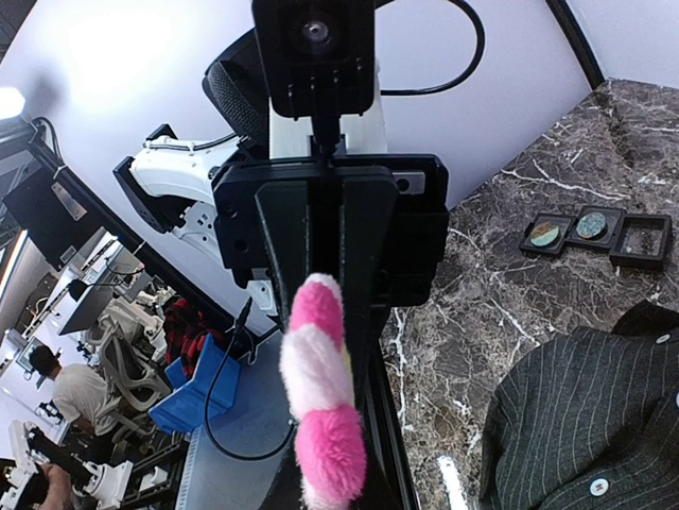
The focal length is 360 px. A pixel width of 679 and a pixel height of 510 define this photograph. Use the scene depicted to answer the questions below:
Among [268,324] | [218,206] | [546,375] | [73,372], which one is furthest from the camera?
[73,372]

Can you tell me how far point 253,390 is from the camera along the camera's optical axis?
0.71 metres

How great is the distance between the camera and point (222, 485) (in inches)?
21.44

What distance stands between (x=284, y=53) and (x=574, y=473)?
26.0 cm

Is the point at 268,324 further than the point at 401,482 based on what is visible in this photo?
Yes

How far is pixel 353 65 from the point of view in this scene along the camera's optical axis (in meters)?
0.10

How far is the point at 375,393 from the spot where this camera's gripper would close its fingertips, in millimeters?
434

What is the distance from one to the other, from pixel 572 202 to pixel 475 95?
0.28 metres

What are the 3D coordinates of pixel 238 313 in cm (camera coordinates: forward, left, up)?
(82.6, 21.5, -13.6)

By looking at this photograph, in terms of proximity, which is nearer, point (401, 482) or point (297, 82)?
point (297, 82)

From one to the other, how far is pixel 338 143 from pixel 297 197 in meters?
0.04

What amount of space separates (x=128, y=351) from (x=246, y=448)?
7.145 ft

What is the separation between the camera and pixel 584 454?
15.7 centimetres

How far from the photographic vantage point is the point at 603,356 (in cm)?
20.8

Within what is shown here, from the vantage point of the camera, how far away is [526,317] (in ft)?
1.29

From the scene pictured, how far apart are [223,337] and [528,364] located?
0.71 m

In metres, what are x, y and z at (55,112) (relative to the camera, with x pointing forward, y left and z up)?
(0.568, 0.574, 0.300)

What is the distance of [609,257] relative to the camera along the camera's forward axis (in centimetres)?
34.6

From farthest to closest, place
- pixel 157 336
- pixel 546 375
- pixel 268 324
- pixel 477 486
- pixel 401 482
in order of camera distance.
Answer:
pixel 157 336 > pixel 268 324 > pixel 401 482 > pixel 477 486 > pixel 546 375

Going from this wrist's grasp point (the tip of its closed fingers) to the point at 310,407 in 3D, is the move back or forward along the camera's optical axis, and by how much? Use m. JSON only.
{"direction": "back", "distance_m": 0.035}

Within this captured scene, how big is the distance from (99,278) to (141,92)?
1.680 ft

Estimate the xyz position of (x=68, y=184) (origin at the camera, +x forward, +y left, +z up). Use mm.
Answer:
(633, 564, 154)

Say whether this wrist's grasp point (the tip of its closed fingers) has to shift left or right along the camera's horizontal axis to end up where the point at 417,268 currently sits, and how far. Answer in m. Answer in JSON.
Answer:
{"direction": "right", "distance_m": 0.038}

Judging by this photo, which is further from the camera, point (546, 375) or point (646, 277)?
point (646, 277)

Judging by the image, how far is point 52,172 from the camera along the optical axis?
0.62m

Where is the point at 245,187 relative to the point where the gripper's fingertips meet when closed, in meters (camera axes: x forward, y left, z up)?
(0.043, 0.033, 0.078)

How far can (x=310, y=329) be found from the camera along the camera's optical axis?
2.58 inches
